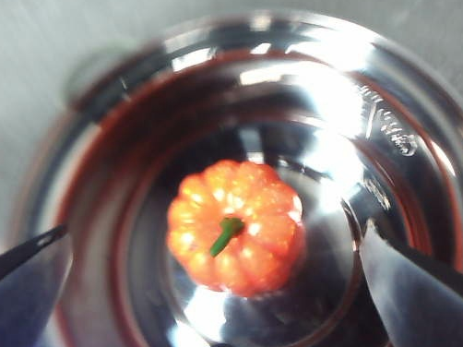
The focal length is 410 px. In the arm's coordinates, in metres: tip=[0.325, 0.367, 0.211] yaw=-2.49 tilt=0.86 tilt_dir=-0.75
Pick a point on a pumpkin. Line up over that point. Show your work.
Pumpkin: at (235, 226)
Where the gripper would land: (250, 286)
Offset right in the image ≈ -0.005 m
Offset up in the image ≈ 0.028 m
Image right, in the arm's axes = (cos(yaw), sin(yaw)) = (cos(-2.49), sin(-2.49)) = (-0.795, -0.606)
Image up, in the arm's axes = (-sin(yaw), cos(yaw)) = (0.606, -0.795)
Move = offset right × image right + offset up × image up = -0.005 × (-0.795, -0.606) + 0.028 × (0.606, -0.795) = (0.021, -0.019) m
Goal = tip + move = (0.325, 0.367) + (0.021, -0.019) = (0.346, 0.348) m
Distance to move = √(0.021² + (-0.019)²) = 0.028 m
Already lined up (within 0.02 m)? 0.028 ≥ 0.02, so no
